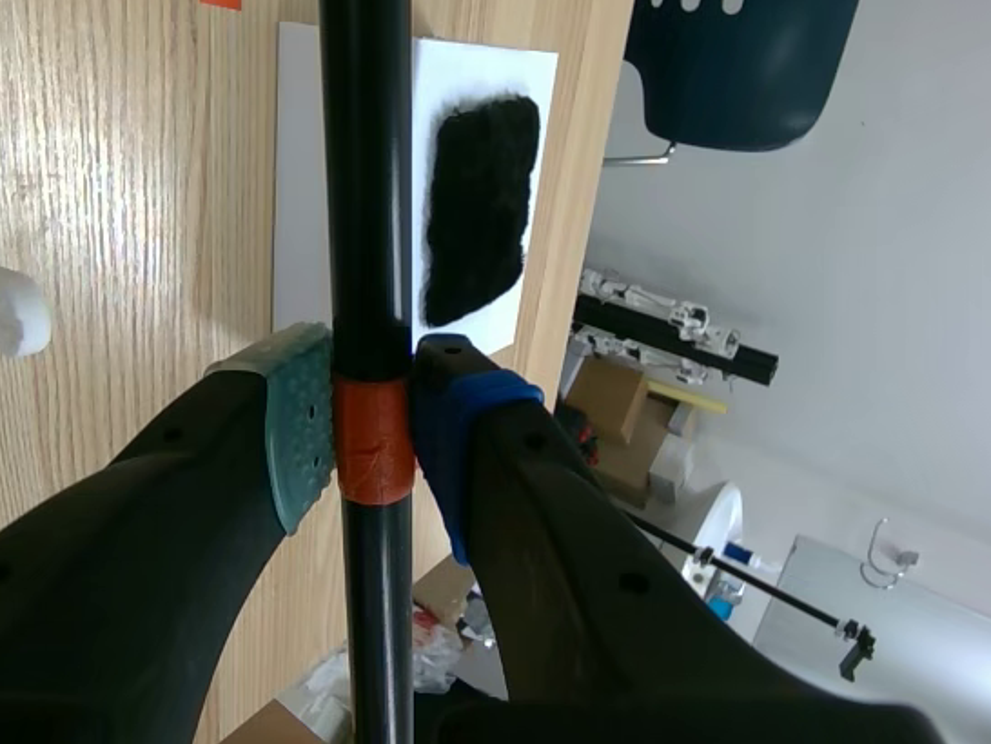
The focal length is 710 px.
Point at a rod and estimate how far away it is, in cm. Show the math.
Location: (363, 318)
Edge pixels: (333, 341), (408, 340)
Apparent size = sqrt((408 - 333)**2 + (341 - 340)**2) = 75 px
True size ~ 1.1 cm
Depth = focal length * true size / apparent size = 710 * 1.1 / 75 = 10.4 cm
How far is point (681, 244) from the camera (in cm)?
207.6
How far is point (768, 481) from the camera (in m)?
2.302
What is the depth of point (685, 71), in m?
0.958
